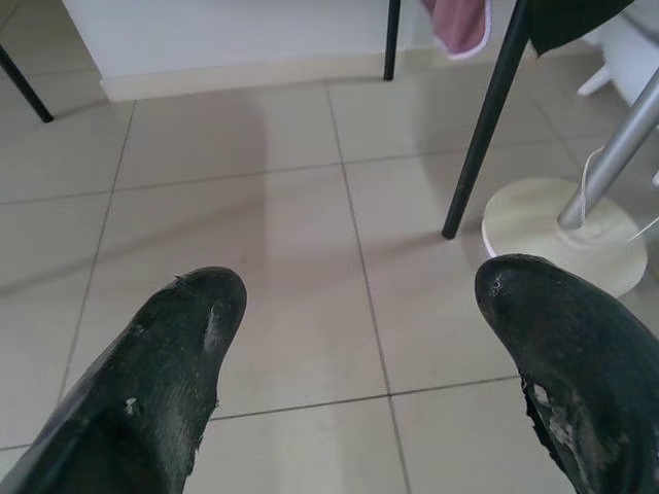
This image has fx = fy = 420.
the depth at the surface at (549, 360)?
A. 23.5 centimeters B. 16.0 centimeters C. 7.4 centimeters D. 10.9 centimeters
C.
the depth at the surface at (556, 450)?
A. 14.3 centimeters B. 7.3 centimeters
B.
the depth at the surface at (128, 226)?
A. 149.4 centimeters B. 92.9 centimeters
B.
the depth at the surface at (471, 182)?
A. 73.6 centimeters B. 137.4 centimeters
A.
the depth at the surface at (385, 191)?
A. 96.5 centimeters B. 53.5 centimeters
A.
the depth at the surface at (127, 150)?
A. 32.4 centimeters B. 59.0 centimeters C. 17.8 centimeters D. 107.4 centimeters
D.
